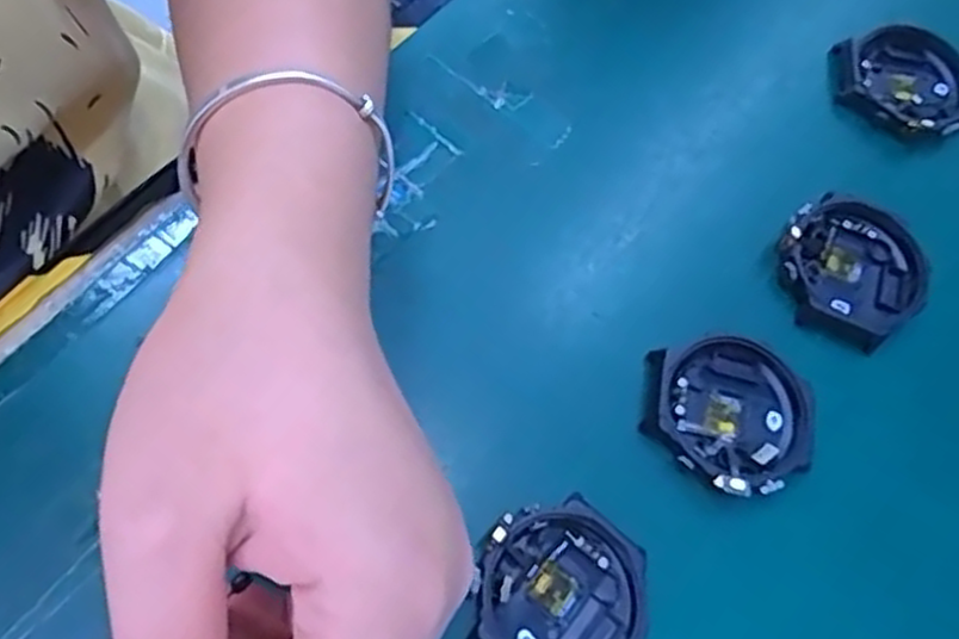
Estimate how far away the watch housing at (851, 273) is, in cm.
29.4
